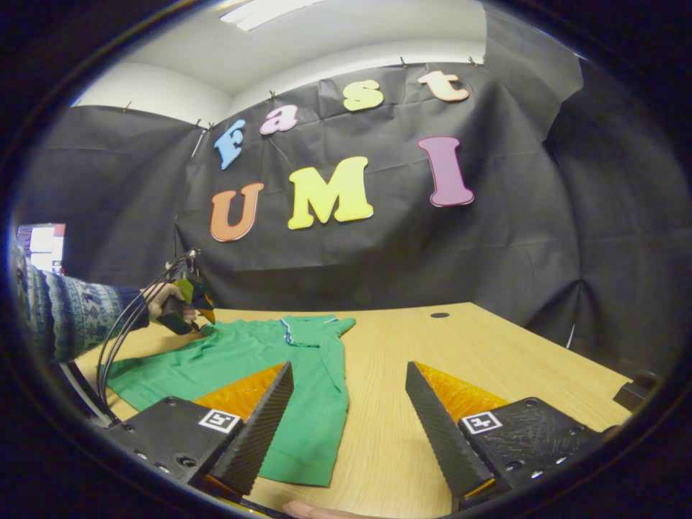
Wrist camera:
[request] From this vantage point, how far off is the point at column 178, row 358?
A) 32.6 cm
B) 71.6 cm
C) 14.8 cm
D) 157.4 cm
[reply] A)
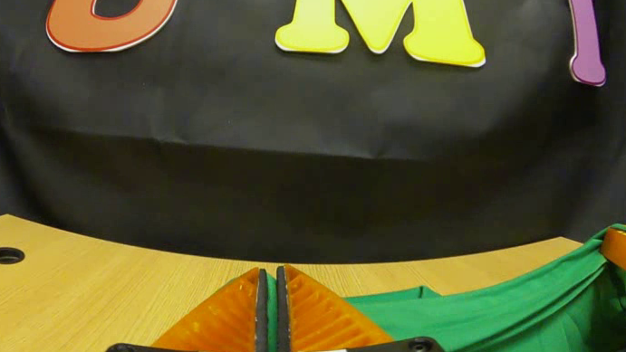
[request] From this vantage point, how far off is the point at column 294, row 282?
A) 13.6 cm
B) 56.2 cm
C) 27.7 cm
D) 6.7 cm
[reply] A)
